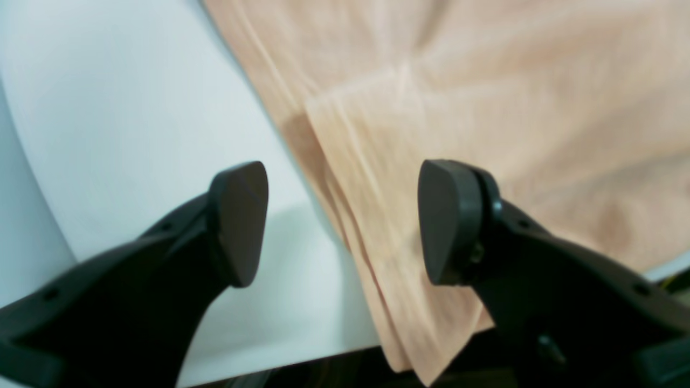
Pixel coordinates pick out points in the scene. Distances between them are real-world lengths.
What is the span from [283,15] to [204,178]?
0.128 meters

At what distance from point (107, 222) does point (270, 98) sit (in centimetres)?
18.2

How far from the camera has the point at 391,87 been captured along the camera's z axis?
0.179m

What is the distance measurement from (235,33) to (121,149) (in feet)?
0.427

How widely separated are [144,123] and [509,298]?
25.5 cm

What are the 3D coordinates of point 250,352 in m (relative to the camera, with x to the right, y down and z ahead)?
(-0.092, 0.143, 0.267)

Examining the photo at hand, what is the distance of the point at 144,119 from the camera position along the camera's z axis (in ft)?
0.713

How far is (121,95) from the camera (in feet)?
0.706

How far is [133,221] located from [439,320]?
25.4 cm

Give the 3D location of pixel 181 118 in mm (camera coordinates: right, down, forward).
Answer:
(-124, -58, 213)

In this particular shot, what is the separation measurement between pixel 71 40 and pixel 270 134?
164 millimetres

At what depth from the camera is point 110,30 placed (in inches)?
8.04

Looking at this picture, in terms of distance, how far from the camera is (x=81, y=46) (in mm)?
210

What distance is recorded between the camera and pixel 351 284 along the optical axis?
0.721 feet

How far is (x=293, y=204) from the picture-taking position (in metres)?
0.216

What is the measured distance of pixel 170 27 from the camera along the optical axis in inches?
7.76

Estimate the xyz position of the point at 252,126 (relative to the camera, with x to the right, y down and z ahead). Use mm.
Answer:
(-69, -50, 206)

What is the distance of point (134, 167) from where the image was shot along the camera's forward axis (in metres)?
0.229
